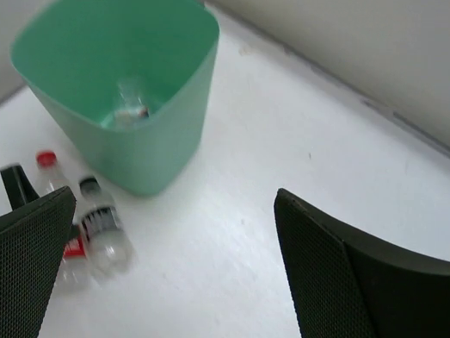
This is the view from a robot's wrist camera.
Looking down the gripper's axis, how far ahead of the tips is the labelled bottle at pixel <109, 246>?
approx. 12.4 centimetres
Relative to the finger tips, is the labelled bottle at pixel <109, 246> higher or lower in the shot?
lower
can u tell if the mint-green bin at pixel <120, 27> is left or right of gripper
left
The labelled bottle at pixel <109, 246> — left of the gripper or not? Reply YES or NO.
YES
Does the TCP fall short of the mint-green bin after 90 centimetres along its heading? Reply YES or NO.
NO
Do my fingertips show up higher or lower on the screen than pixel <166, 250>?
higher
